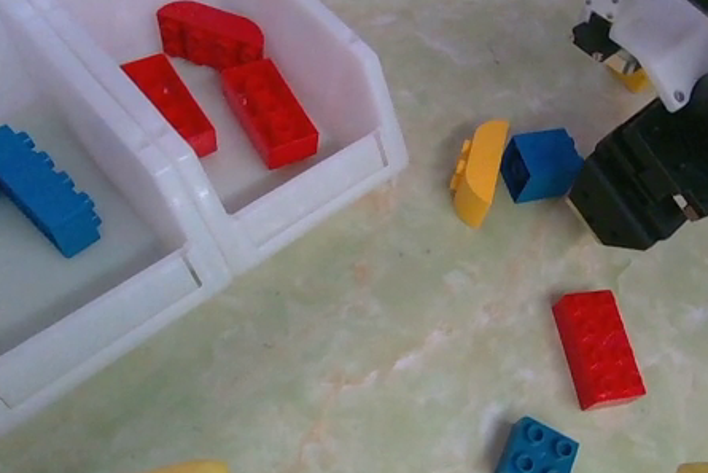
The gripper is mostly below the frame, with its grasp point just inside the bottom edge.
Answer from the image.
Tell me how much farther the gripper must advance to line up with the red lego at column 600, row 346. (Unit: mm) -> Approximately 213 millimeters.
Tell me which way, left or right, the TCP should go for the red lego at column 600, row 346. -> Right, I think.
